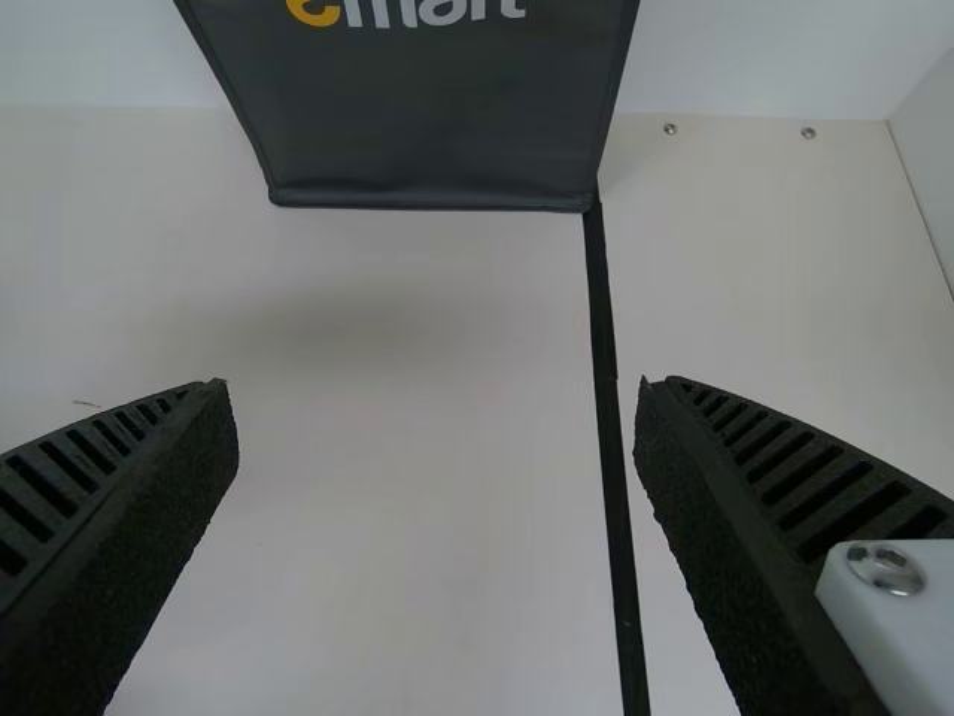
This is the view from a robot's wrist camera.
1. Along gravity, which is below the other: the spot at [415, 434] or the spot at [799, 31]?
spot at [415, 434]
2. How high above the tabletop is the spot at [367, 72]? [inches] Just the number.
6
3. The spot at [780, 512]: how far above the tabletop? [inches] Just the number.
14
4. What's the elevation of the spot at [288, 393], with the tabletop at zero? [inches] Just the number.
0
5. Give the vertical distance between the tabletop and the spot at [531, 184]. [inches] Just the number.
1
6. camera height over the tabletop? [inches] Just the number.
17
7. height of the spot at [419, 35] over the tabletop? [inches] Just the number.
7
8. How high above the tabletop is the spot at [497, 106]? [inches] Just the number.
4
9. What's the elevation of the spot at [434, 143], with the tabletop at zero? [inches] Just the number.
3
